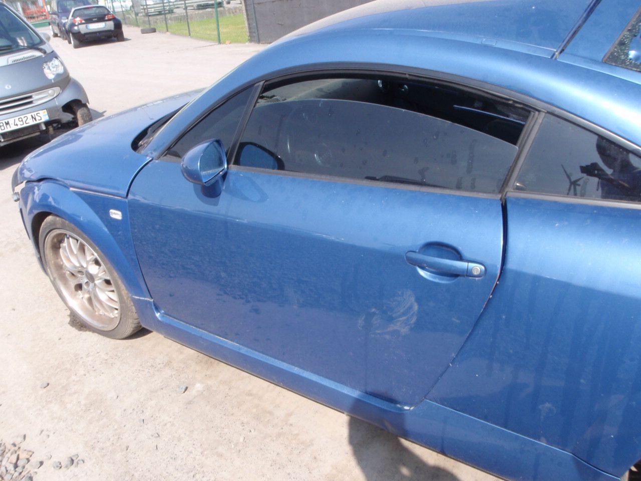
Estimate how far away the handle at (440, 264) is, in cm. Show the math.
Endpoints: (405, 259), (485, 273)
Physical span ≈ 19.3 cm
Apparent span = √((485 - 405)² + (273 - 259)²) = 81 px
Focal length ≈ 520 px
Depth = focal length × physical span / apparent span = 520 × 19.3 / 81 = 123.9 cm
